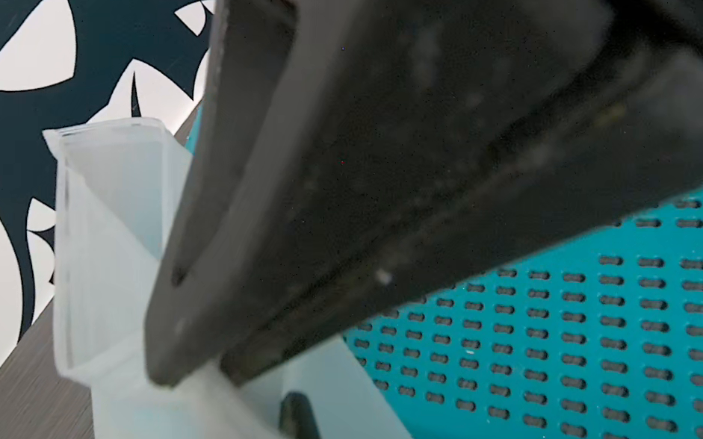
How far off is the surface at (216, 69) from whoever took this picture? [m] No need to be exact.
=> 0.08 m
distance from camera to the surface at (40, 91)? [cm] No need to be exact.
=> 43 cm
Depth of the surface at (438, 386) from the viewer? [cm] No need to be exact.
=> 28 cm
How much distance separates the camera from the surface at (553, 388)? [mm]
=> 255 mm
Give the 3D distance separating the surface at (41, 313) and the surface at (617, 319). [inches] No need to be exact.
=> 19 in
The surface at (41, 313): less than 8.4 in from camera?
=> no
